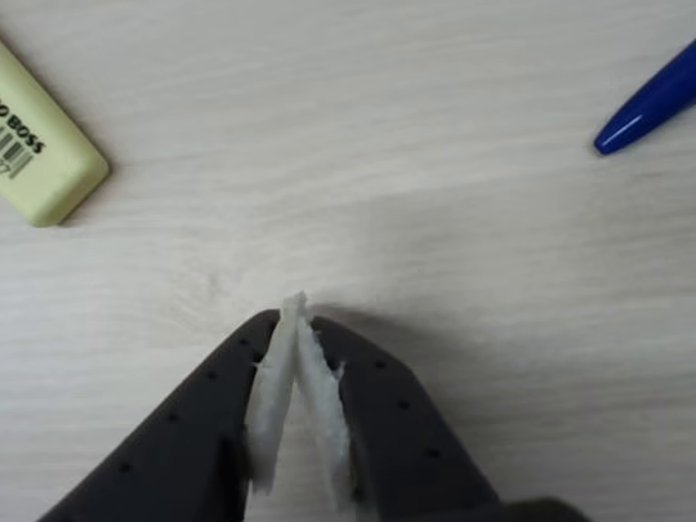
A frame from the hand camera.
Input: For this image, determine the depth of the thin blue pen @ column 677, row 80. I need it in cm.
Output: 12 cm or so.
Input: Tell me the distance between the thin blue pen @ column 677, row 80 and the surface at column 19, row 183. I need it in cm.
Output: That's roughly 18 cm.
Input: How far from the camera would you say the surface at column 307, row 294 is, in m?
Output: Depth: 0.13 m.
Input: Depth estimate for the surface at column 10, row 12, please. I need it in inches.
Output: I'd say 5 in.
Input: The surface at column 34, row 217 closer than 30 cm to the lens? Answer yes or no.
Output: Yes.
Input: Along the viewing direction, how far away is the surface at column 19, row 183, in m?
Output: Looks like 0.13 m.
